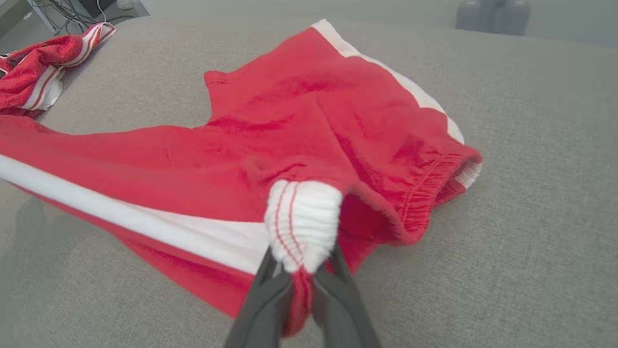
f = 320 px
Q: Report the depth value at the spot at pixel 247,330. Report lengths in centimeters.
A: 6.2 centimeters.
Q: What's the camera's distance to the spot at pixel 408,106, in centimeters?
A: 25.4 centimeters.
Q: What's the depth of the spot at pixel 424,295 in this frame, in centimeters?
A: 20.2 centimeters.
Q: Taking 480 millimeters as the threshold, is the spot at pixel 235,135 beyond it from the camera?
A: Nope.
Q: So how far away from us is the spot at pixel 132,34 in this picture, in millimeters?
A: 536 millimeters.
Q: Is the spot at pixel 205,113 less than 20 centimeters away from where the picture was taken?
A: Nope.
